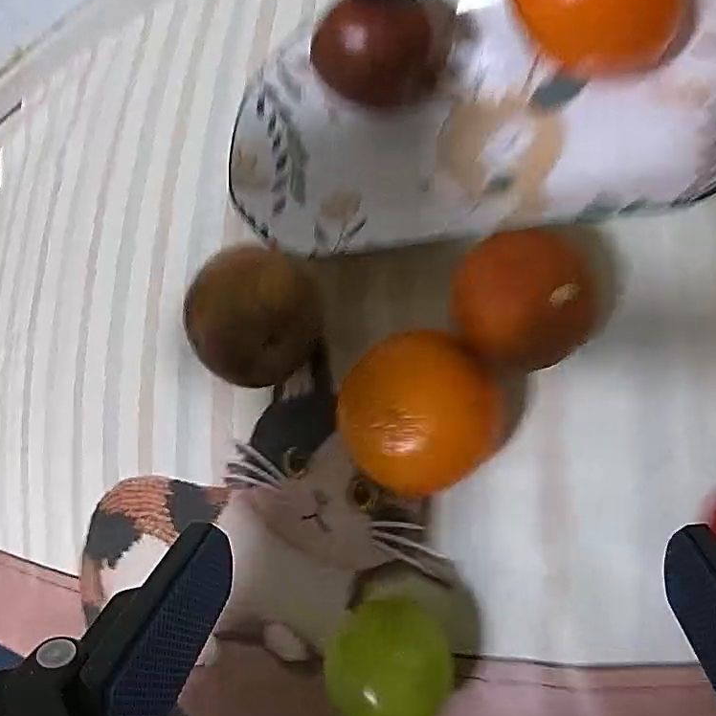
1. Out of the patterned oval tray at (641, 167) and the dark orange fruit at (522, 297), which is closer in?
The dark orange fruit.
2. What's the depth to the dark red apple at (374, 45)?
9in.
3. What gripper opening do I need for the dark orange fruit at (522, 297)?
2in.
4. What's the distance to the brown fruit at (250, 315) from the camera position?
9in.
